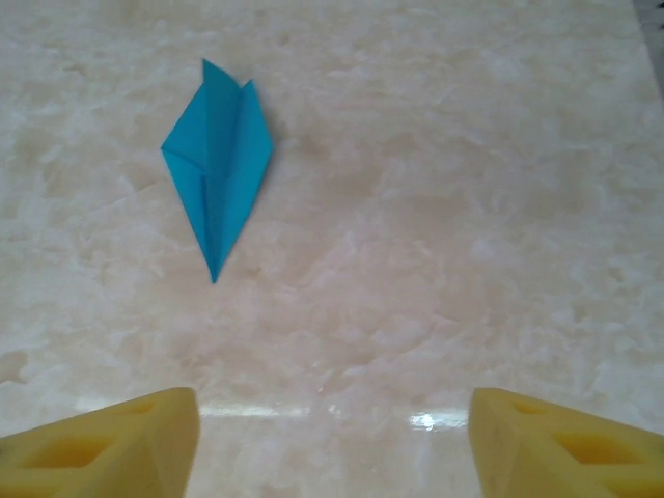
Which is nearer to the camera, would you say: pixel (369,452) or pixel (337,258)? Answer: pixel (369,452)
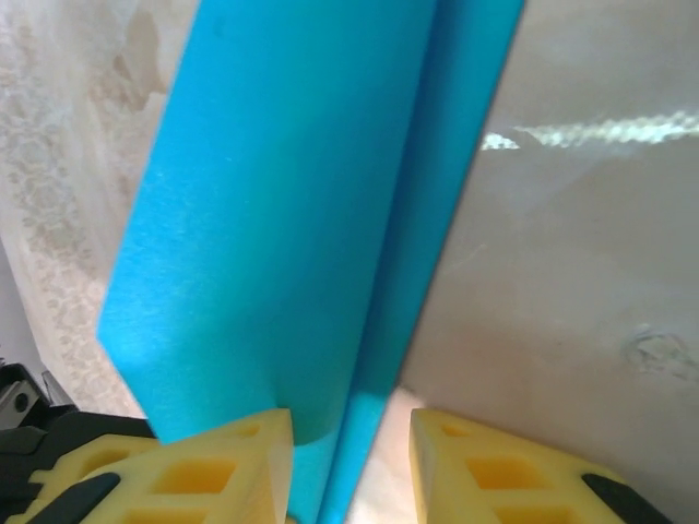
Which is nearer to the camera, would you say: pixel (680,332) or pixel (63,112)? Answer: pixel (680,332)
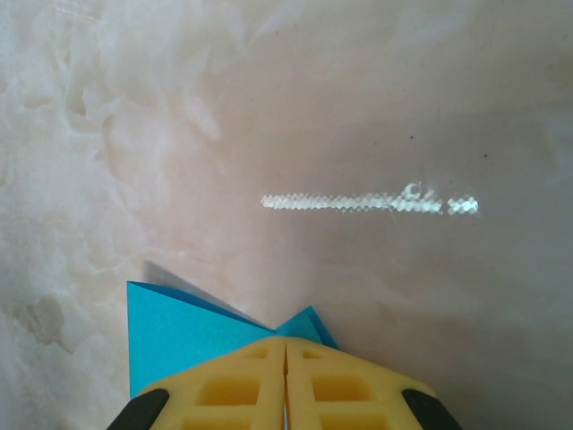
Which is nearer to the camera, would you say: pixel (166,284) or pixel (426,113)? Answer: pixel (426,113)
